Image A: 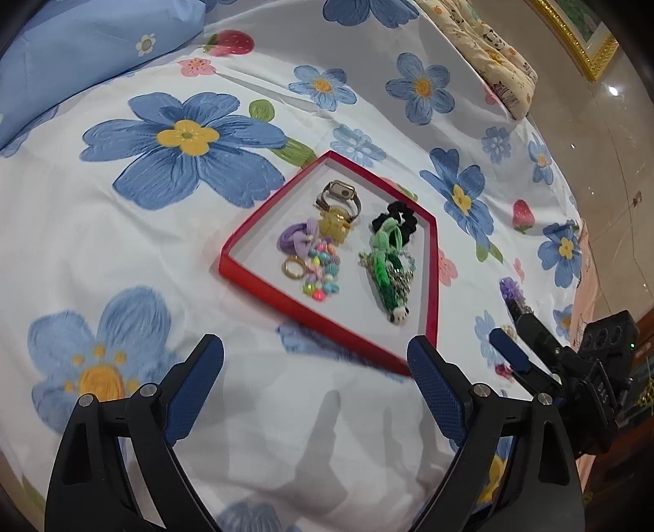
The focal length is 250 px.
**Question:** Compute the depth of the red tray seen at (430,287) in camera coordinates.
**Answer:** Roughly 28.9 cm from the viewpoint.

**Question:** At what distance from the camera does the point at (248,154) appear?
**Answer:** That's 29.2 cm.

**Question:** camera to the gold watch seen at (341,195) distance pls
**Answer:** That's 34.2 cm.

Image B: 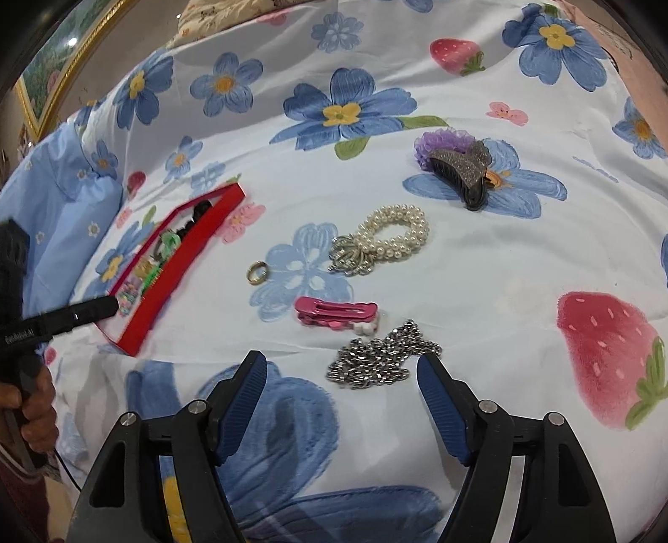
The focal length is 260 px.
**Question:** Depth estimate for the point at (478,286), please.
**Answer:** The depth is 15.5 cm.

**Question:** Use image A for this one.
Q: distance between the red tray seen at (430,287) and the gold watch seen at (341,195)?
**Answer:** About 17.2 cm, straight-line.

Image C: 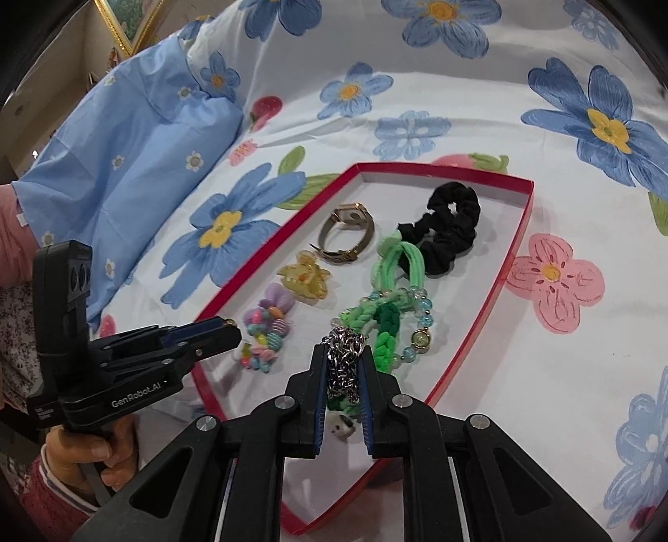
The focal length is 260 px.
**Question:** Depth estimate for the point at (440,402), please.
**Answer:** 12.3 cm from the camera.

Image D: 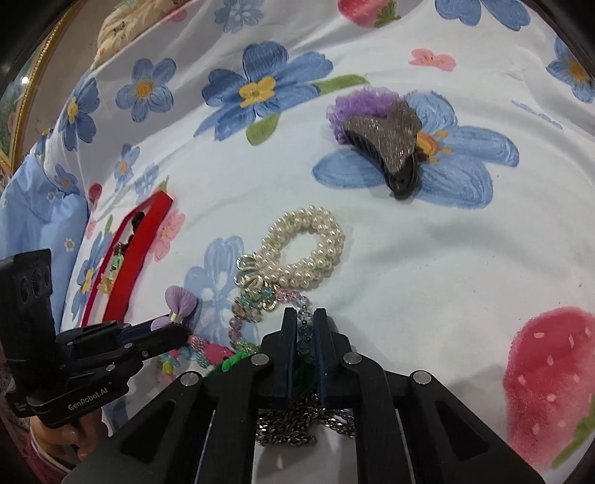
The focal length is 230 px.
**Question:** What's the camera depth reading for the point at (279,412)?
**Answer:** It's about 10.2 cm away.

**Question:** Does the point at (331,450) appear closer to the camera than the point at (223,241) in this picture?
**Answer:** Yes.

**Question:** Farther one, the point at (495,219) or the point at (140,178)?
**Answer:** Looks like the point at (140,178).

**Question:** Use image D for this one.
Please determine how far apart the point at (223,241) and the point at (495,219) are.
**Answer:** Looks like 21.2 cm.

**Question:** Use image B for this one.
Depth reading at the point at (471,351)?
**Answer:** Close to 12.6 cm.

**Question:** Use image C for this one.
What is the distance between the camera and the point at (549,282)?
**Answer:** I'd say 13.2 cm.

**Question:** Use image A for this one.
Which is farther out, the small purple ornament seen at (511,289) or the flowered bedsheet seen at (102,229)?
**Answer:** The farther one is the small purple ornament.

